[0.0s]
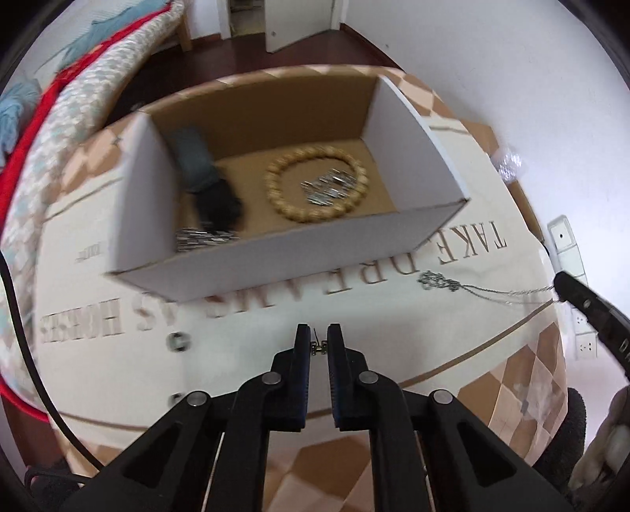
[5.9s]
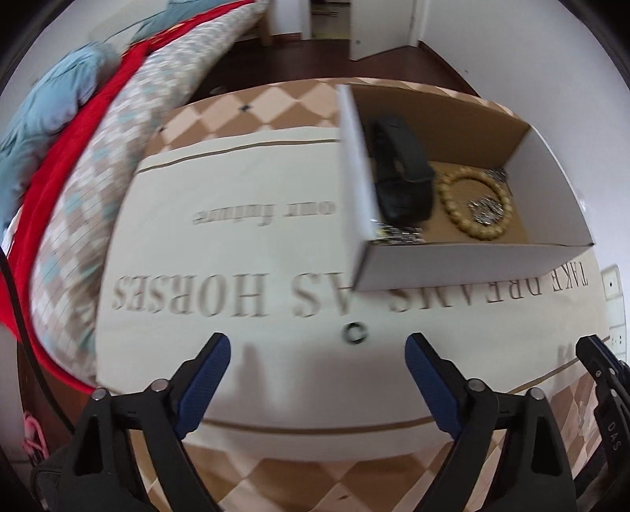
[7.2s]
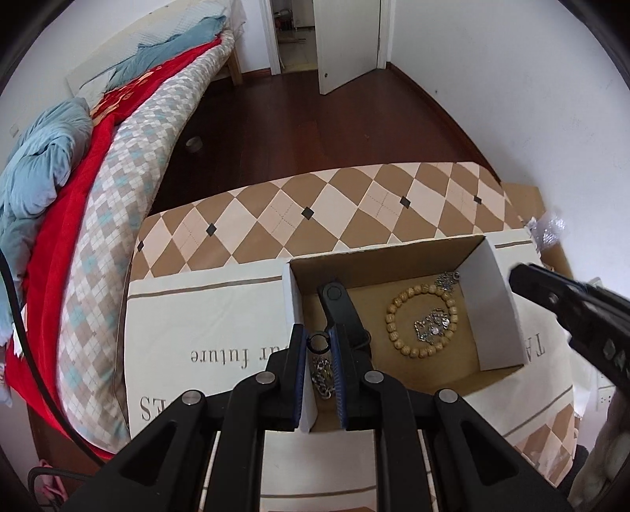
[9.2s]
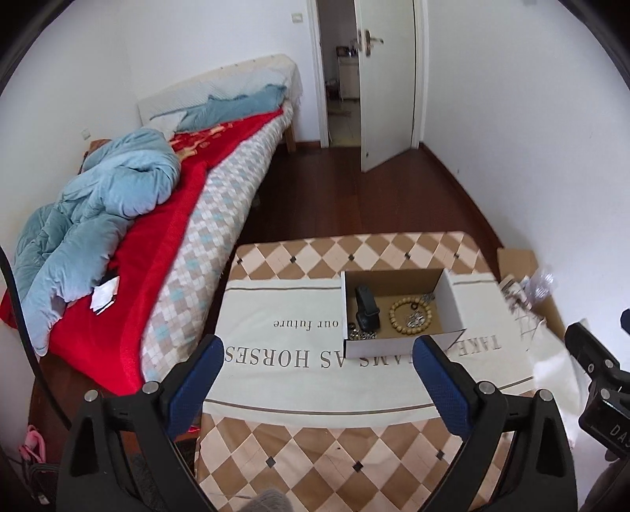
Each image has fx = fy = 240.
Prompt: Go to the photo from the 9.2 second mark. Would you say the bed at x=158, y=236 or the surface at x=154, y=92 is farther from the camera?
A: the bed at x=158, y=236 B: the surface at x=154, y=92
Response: B

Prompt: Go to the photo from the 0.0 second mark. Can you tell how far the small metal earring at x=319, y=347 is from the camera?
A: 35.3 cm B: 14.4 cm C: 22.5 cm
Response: B

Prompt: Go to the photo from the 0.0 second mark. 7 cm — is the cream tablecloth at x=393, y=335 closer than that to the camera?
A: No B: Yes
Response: A

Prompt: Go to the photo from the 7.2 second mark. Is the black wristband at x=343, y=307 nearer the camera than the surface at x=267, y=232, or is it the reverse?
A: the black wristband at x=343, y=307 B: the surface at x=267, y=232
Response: A

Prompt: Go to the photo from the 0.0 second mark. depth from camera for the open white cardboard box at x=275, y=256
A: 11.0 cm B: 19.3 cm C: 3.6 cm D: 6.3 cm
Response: A

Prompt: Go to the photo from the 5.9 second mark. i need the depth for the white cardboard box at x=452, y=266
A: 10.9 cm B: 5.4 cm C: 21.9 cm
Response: A

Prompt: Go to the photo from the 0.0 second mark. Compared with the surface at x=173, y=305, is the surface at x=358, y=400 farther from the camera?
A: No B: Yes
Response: A

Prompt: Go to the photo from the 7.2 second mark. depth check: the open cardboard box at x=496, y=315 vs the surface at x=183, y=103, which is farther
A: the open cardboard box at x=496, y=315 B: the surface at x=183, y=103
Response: B

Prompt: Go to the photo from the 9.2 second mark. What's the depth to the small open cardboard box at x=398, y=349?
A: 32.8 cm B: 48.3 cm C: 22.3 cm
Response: A

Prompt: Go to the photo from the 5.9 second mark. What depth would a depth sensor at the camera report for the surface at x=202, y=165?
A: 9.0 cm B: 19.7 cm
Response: B

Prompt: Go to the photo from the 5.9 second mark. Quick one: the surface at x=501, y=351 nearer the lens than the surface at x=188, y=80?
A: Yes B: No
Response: A

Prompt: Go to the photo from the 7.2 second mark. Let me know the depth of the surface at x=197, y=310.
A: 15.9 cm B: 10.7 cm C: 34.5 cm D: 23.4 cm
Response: D

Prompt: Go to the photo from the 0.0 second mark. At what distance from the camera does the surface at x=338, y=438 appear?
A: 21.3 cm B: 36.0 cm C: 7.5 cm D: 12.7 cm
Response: D

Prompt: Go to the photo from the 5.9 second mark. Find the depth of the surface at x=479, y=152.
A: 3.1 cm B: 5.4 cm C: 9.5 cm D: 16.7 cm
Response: D

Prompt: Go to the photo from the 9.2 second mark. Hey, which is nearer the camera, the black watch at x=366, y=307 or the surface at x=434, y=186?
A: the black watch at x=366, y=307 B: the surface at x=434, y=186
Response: A

